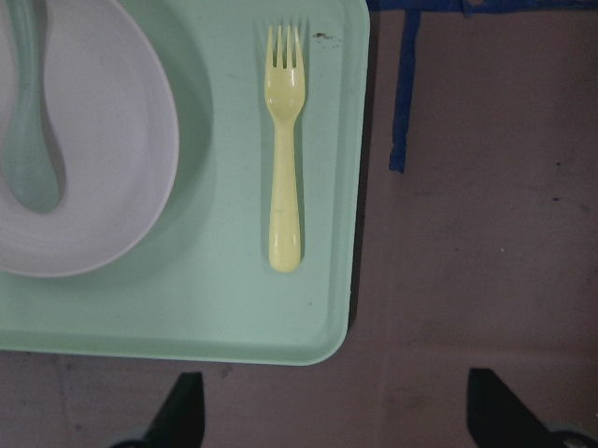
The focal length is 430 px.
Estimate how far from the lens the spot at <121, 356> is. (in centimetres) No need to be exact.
33 centimeters
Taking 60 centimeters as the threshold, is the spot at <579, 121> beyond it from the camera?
No
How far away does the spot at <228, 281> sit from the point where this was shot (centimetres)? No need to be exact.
31 centimeters
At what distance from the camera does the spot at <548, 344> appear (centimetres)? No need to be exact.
32 centimeters
